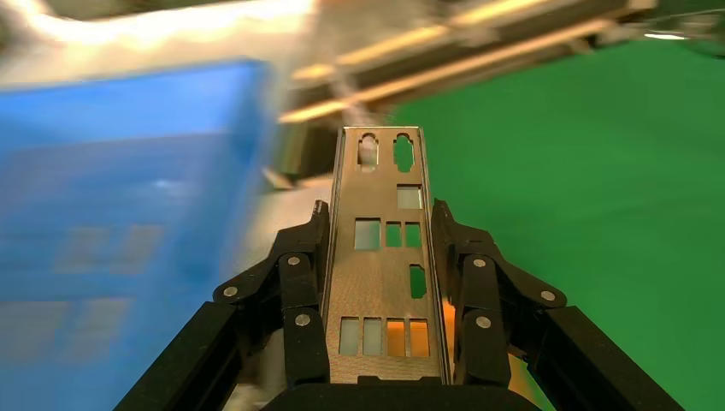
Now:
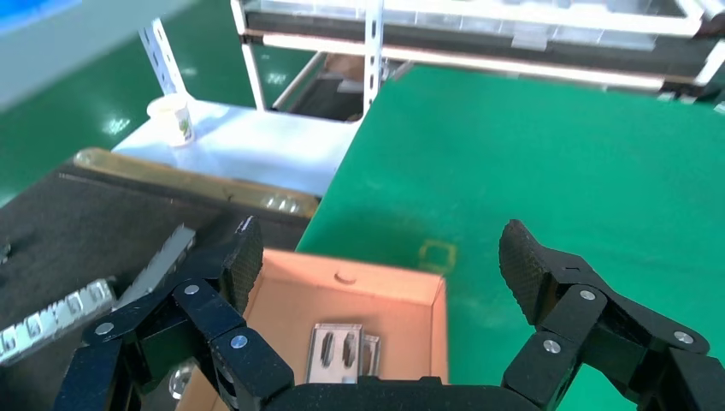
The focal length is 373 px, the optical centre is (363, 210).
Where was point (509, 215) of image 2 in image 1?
[517, 211]
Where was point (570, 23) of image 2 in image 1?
[506, 10]
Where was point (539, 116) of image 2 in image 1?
[512, 111]
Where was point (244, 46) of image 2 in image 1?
hidden
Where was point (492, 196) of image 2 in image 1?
[499, 200]
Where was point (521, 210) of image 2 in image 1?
[525, 202]
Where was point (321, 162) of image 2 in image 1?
hidden
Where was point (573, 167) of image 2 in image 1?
[553, 147]
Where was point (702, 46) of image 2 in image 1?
out of view
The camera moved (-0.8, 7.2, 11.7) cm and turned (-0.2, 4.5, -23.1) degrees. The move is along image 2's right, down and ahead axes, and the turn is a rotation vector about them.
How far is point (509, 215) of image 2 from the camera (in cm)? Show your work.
In image 1: (517, 211)
Lens distortion: small
Without the rotation = (517, 211) rotated by (0.2, -4.5, 23.1) degrees = (472, 263)
Disparity in y = 263 - 215 = 48 px
Pixels from centre = 263 - 210 = 53 px
Depth = (focal length * move down - pixels from centre * move ahead) / disparity = (373 * 7.2 - 53 * 11.7) / 48 = (2685.6 - 620.1) / 48 = 2065.5 / 48 = 43.0 cm
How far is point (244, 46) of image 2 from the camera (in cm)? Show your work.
In image 1: hidden, so can't triangulate
Estimated depth ≈ 94.5 cm
